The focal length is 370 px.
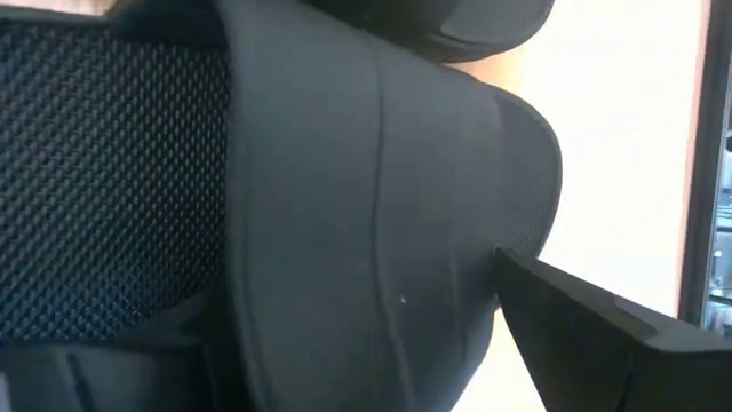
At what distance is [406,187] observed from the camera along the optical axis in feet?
0.298

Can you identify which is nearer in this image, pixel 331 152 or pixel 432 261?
pixel 331 152

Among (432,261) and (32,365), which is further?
(432,261)

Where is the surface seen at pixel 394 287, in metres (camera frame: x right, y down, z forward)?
(0.007, 0.020, 0.090)

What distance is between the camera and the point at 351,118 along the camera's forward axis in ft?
0.258

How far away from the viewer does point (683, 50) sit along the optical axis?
0.347m

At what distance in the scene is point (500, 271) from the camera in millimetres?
105

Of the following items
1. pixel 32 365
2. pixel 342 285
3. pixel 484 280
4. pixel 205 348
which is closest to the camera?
pixel 32 365

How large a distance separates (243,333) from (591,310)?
0.064 meters

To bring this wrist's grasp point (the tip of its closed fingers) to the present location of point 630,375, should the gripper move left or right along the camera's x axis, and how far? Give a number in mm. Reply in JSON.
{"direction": "right", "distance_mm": 33}

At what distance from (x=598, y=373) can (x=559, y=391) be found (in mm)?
15

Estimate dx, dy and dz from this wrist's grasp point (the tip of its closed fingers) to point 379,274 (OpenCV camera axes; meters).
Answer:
(-0.008, -0.003, -0.022)

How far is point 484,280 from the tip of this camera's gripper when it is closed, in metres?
0.027

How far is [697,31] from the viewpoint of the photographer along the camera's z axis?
0.358 metres

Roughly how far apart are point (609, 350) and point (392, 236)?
4.7 cm

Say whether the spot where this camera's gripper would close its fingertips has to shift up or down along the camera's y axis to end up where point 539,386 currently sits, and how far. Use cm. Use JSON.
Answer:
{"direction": "down", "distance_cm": 2.4}

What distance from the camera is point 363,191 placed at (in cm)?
8.2

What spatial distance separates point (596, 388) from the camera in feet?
0.224

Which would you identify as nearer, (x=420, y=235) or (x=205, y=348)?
(x=205, y=348)

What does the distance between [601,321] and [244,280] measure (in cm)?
6.4

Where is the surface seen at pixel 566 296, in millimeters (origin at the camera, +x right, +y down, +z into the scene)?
(41, 18, 76)

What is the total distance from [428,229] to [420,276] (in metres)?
0.012

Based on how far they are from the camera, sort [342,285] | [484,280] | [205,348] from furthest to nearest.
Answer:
1. [484,280]
2. [342,285]
3. [205,348]

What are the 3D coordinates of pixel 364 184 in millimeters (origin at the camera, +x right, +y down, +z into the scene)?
(0, -5, 82)

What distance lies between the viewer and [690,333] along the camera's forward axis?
0.061 metres

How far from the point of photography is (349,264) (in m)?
0.081

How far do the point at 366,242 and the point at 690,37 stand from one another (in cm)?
44.1
